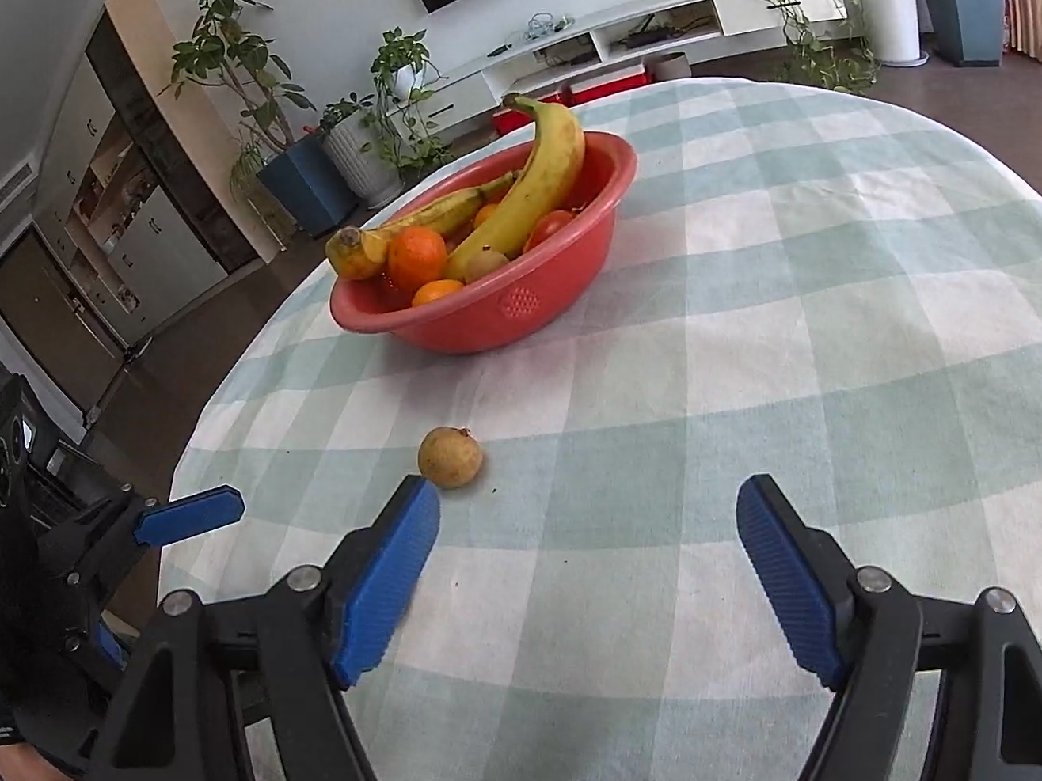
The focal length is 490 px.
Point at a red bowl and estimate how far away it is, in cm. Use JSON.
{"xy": [528, 293], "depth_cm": 22.1}
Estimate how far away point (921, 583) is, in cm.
10.7
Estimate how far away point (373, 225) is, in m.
0.519
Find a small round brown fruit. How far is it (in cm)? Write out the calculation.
Pixel: (449, 456)
Endpoints: (450, 427), (450, 488)
Span in the image = 488 − 427 = 61 px
Actual span ≈ 2.6 cm
Depth = focal length × actual span / span in the image = 490 × 2.6 / 61 = 20.9 cm
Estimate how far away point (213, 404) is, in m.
0.367
